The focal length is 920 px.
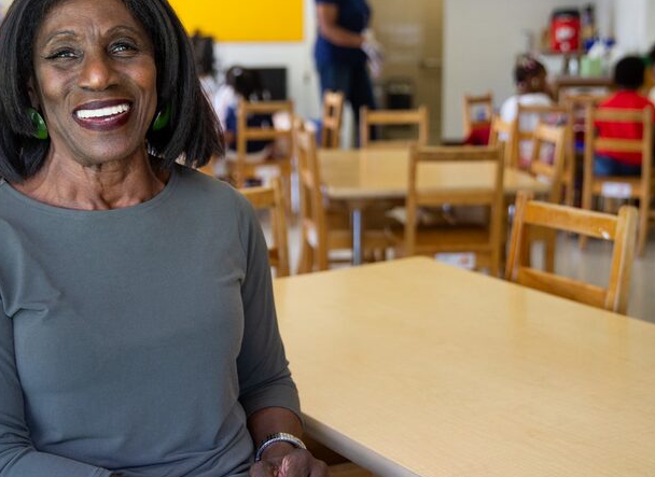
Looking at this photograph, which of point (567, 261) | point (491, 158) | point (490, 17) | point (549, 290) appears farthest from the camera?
point (490, 17)

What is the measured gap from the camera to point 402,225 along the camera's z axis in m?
4.08

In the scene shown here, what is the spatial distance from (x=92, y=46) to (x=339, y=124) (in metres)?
4.40

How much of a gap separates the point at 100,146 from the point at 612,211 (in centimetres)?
541

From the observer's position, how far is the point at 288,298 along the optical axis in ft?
6.75

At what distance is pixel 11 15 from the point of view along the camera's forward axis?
1.28 metres

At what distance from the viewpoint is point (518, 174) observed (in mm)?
3857

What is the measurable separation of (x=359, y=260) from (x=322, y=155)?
0.94 metres

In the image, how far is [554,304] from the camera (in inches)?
78.7

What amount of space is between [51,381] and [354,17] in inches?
216

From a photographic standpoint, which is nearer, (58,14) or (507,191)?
(58,14)

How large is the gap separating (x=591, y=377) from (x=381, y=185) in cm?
203

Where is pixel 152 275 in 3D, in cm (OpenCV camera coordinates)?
(-25, 5, 128)

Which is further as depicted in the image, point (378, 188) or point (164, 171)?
point (378, 188)

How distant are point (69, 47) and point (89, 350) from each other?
1.43ft

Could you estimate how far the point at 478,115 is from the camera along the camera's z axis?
29.4 feet

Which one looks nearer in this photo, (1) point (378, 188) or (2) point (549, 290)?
(2) point (549, 290)

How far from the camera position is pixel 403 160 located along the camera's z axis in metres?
4.25

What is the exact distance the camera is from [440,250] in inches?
145

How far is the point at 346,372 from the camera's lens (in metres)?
1.62

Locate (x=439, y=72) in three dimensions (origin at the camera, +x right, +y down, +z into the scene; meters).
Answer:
(1.40, -2.08, 11.56)

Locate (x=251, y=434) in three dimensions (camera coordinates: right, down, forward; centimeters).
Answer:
(-12, 31, 145)

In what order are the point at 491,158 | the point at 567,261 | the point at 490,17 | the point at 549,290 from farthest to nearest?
the point at 490,17 → the point at 567,261 → the point at 491,158 → the point at 549,290
